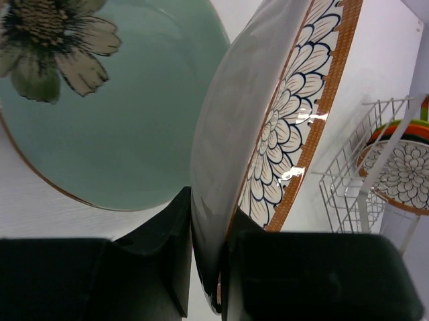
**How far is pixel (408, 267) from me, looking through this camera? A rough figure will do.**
roughly 876 mm

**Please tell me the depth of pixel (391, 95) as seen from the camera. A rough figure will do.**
roughly 692 mm

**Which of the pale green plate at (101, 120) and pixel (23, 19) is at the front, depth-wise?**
pixel (23, 19)

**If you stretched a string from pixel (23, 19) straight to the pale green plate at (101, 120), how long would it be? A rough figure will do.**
roughly 79 mm

